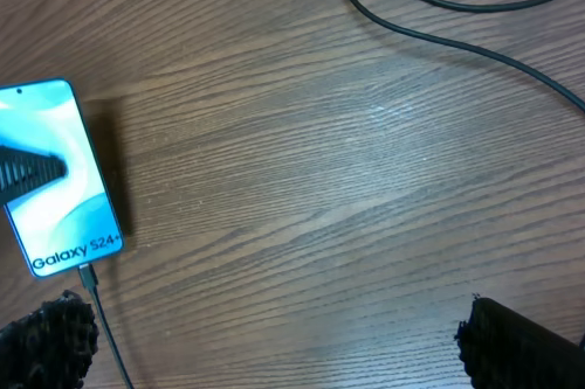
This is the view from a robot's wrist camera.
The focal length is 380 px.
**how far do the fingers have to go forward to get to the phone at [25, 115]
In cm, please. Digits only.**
21.3

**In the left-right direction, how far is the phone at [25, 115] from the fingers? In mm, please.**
left 204

